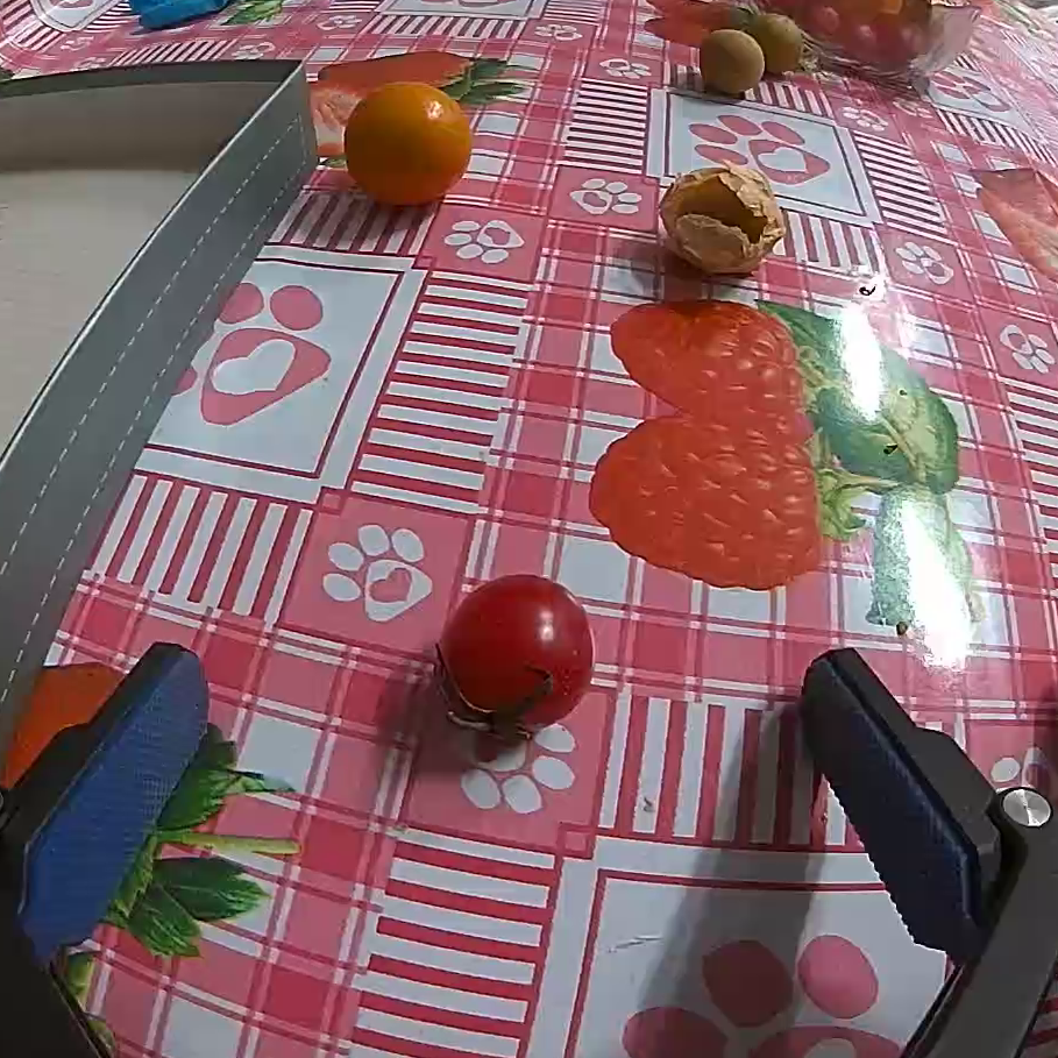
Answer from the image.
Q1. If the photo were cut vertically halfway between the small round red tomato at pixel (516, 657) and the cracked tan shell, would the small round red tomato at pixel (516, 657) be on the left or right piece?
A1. left

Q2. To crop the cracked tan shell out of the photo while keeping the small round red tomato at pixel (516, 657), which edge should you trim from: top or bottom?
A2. top

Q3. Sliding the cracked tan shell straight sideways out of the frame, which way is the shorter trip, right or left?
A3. right

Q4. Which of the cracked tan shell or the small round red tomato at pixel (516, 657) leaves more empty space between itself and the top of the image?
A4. the small round red tomato

